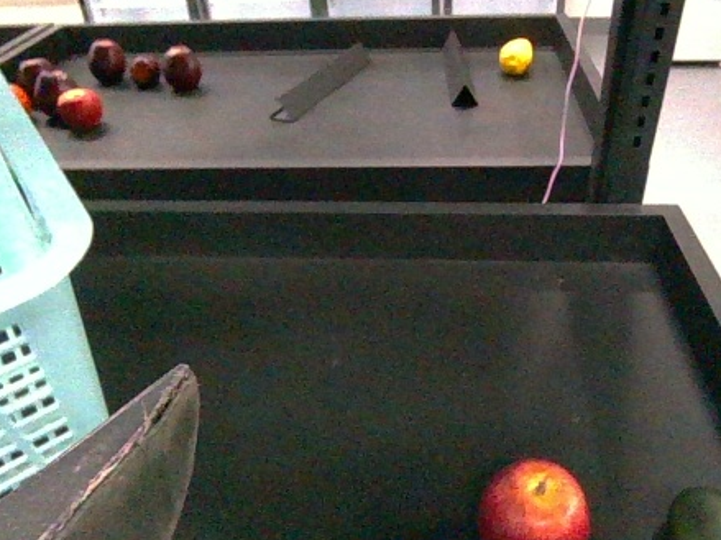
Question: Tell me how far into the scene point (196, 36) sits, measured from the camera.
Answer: The distance between the lens and point (196, 36) is 1.55 meters.

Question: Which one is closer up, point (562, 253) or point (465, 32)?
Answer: Of the two, point (562, 253) and point (465, 32), the one nearest the camera is point (562, 253).

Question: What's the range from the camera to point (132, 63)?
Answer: The camera is separated from point (132, 63) by 1.54 meters.

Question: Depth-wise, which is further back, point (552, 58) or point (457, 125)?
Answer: Between point (552, 58) and point (457, 125), the more distant from the lens is point (552, 58).

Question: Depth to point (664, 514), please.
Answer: The camera sees point (664, 514) at a depth of 0.51 meters.

